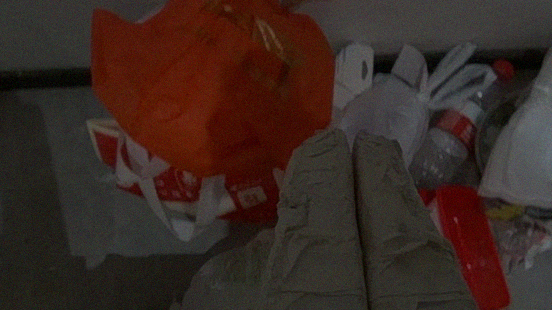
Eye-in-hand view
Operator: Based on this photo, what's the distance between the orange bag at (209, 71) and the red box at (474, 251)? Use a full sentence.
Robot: The orange bag at (209, 71) and the red box at (474, 251) sit about 0.401 metres from each other.
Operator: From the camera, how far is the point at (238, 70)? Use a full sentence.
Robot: In camera coordinates, the point at (238, 70) has a depth of 0.513 metres.
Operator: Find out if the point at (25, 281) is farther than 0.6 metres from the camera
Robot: yes
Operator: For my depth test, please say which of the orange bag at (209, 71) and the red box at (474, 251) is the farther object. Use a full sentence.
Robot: Between the orange bag at (209, 71) and the red box at (474, 251), the object deeper in the scene is the red box.
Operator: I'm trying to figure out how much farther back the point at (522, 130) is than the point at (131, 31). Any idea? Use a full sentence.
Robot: The additional distance from the camera to the point at (522, 130), beyond the point at (131, 31), is 0.127 metres.
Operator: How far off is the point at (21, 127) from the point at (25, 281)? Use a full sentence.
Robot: The Euclidean distance from the point at (25, 281) to the point at (21, 127) measures 0.235 metres.
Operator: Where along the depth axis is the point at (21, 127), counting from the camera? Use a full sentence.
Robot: From the viewpoint of this photo, the point at (21, 127) is 0.834 metres away.
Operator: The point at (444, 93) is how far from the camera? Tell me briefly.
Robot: The point at (444, 93) sits 0.721 metres from the camera.
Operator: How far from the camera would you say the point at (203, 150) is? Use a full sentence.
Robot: From the viewpoint of this photo, the point at (203, 150) is 0.508 metres away.
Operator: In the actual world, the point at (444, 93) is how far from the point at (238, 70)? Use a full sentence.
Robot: The real-world distance between the point at (444, 93) and the point at (238, 70) is approximately 0.336 metres.
